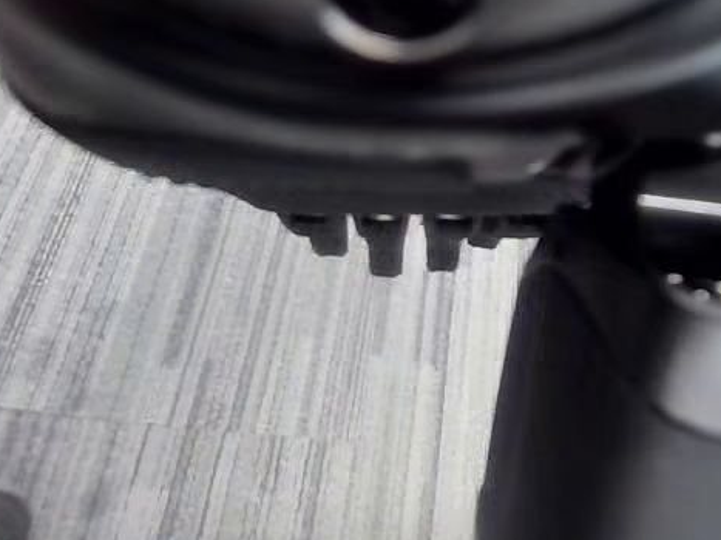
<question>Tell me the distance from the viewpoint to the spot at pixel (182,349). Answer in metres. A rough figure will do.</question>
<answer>Roughly 0.48 metres.</answer>
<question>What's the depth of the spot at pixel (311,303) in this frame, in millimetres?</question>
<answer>Roughly 525 millimetres.</answer>
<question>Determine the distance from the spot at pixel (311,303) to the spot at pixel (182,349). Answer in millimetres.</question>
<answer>Roughly 133 millimetres.</answer>
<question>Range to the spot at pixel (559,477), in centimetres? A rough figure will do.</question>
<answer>Roughly 4 centimetres.</answer>
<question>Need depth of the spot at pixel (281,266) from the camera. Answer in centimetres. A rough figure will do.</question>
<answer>Roughly 52 centimetres.</answer>
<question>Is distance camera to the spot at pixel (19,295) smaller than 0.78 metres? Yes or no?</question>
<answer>Yes.</answer>
